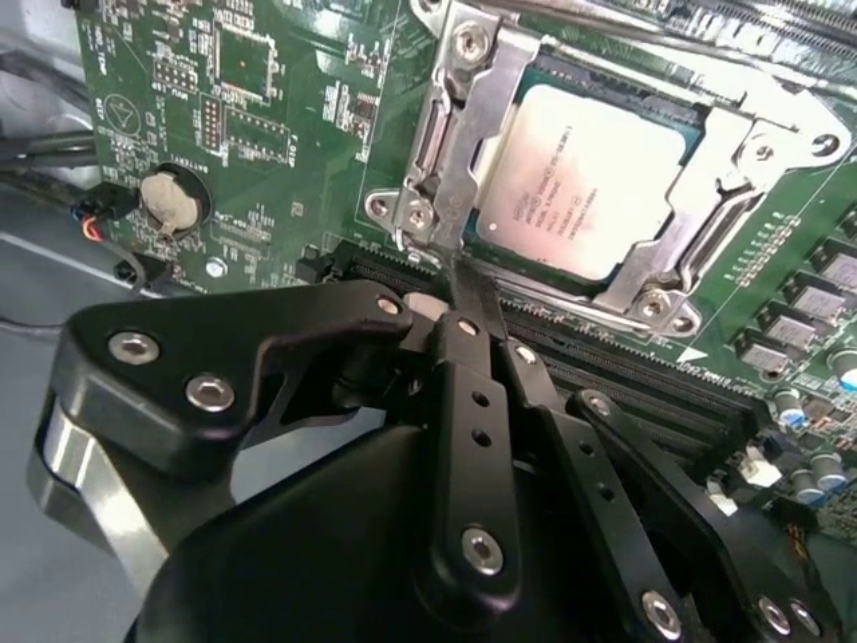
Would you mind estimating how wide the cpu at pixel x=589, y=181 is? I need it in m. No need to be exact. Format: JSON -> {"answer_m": 0.04}
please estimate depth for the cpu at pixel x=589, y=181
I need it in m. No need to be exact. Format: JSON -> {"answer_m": 0.13}
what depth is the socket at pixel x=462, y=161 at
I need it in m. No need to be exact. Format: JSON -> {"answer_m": 0.14}
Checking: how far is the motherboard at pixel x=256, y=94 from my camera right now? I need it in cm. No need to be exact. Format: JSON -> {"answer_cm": 15}
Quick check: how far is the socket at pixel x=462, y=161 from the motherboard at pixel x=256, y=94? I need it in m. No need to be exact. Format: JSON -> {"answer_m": 0.06}
